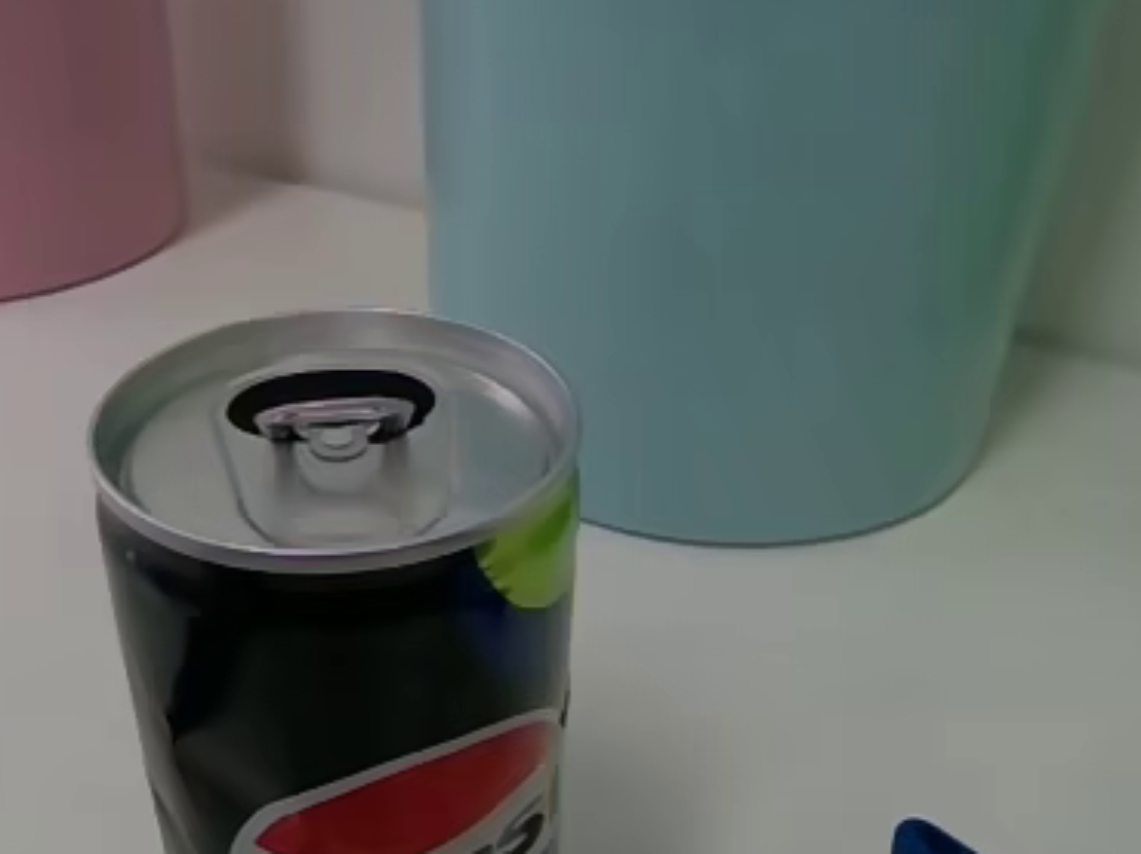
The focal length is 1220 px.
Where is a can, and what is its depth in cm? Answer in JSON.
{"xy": [346, 611], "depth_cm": 11.3}
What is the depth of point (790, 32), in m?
0.218
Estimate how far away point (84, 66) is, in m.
0.384
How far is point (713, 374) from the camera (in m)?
0.259
